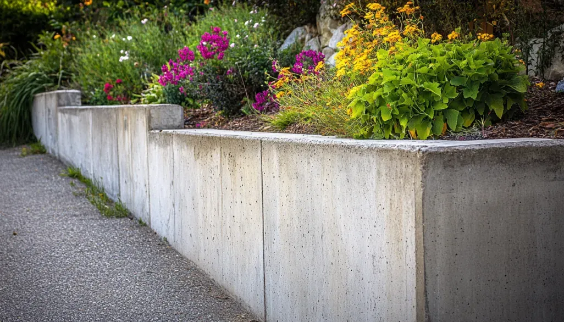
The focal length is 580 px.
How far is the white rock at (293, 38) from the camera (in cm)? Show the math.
Opposite edges: (279, 48), (306, 31)
Physical size ≈ 38.3 cm
Size in the image = sqrt((306 - 279)^2 + (48 - 31)^2) = 32 px
Distance = focal length * physical size / size in the image = 580 * 38.3 / 32 = 694.2 cm
